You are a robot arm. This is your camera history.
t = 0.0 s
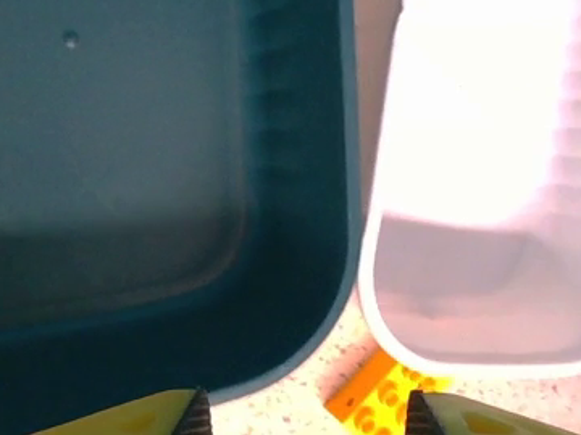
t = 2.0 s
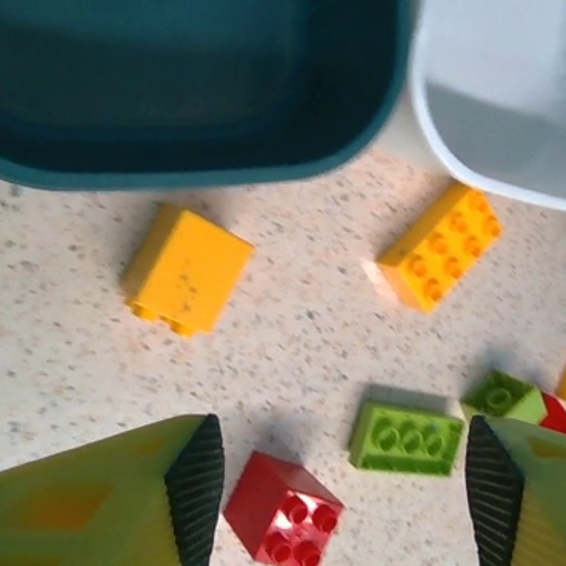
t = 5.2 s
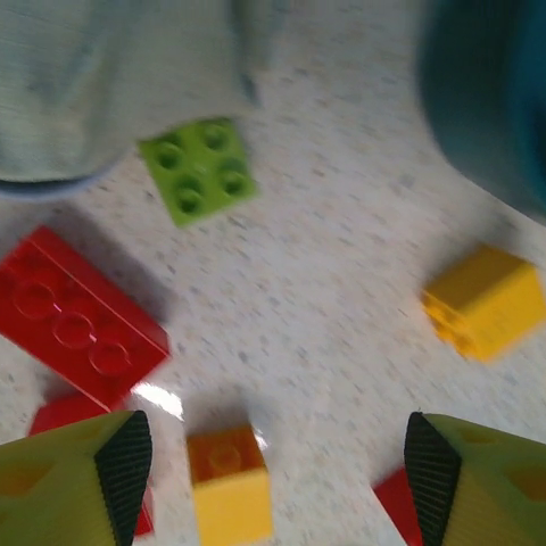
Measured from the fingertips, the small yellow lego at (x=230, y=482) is 10.0 centimeters away.
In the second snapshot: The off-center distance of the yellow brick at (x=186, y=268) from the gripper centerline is 5.8 centimeters left.
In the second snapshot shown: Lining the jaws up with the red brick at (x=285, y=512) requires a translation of 2.4 centimeters left and 14.2 centimeters down.
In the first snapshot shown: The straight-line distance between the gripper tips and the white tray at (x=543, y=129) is 28.0 centimeters.
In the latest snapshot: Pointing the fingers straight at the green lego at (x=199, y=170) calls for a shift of 2.7 centimeters left and 3.6 centimeters up.
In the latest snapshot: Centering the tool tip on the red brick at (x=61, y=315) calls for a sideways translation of 7.3 centimeters left.
